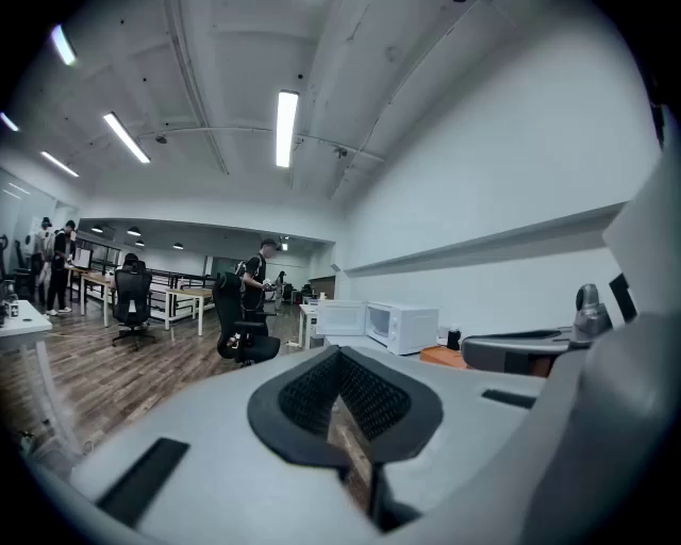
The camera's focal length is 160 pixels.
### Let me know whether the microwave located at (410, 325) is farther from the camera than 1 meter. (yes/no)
No.

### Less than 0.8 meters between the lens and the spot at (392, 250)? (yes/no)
No.

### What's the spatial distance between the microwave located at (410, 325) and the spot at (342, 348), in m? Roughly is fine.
0.83 meters.

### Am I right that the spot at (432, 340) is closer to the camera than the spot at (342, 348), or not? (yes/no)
No.

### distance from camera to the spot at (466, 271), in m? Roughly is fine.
1.16 meters.

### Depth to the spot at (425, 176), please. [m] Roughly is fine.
1.47 meters.

